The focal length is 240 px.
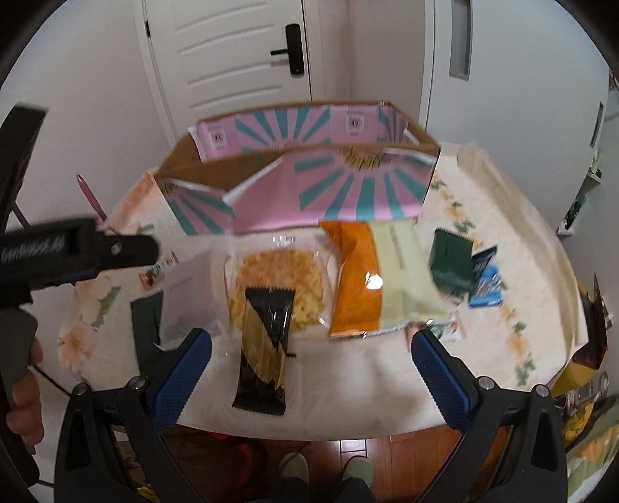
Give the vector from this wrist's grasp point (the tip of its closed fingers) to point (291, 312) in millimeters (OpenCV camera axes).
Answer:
(-15, 0, 48)

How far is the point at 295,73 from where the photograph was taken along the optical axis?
81.9cm

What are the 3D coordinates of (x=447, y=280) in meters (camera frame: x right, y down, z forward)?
(0.128, 0.016, 0.195)

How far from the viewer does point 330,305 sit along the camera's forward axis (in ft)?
0.68

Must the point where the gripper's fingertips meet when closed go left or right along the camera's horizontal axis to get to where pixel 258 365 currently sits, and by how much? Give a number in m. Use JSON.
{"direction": "left", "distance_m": 0.040}

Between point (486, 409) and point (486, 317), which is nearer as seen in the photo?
point (486, 409)

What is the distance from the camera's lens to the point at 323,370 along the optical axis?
170 mm

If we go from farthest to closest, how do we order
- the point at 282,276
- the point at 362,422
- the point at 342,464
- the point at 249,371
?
the point at 342,464, the point at 282,276, the point at 249,371, the point at 362,422

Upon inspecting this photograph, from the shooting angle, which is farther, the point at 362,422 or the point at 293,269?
the point at 293,269

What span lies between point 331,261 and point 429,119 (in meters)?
0.35

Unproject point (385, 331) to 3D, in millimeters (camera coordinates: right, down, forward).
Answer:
(61, 55, 181)

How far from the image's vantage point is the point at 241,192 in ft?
0.66

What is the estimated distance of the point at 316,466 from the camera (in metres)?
0.60

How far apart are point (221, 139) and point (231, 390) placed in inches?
14.02

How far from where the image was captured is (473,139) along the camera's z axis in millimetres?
356

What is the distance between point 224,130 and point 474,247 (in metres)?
0.40

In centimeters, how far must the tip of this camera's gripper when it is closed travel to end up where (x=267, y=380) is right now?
6.5

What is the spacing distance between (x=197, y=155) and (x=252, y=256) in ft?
0.68

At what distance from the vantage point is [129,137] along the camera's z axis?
0.71m

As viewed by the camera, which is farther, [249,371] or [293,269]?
[293,269]

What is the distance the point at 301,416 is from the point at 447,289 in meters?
0.17

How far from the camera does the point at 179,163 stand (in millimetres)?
253

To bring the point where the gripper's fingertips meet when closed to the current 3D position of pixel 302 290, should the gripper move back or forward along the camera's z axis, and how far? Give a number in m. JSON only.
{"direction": "forward", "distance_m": 0.064}

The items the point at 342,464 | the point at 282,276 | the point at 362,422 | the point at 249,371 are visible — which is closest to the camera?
the point at 362,422

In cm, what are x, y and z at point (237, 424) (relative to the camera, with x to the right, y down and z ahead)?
(-5.5, 12.3, 14.5)

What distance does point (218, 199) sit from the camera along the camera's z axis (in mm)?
232

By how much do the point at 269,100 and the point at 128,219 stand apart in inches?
37.11
